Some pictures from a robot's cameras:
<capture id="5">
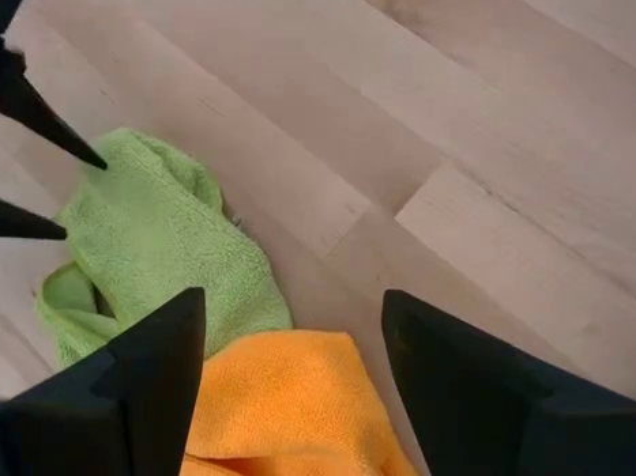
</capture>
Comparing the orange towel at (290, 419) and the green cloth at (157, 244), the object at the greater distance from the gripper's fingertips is the green cloth.
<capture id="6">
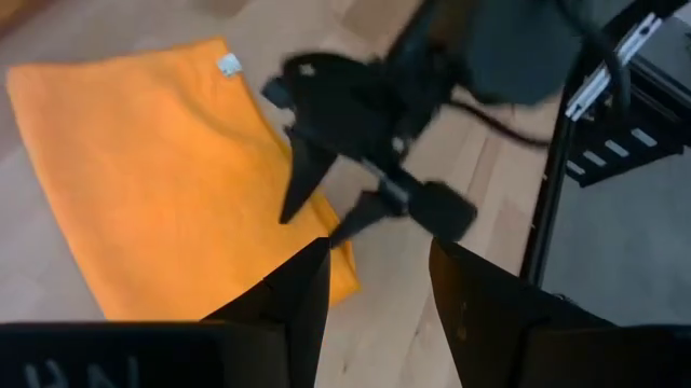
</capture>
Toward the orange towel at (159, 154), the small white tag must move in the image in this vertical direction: down.
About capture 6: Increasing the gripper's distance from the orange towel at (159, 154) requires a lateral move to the right.
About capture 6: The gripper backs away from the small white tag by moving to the right.
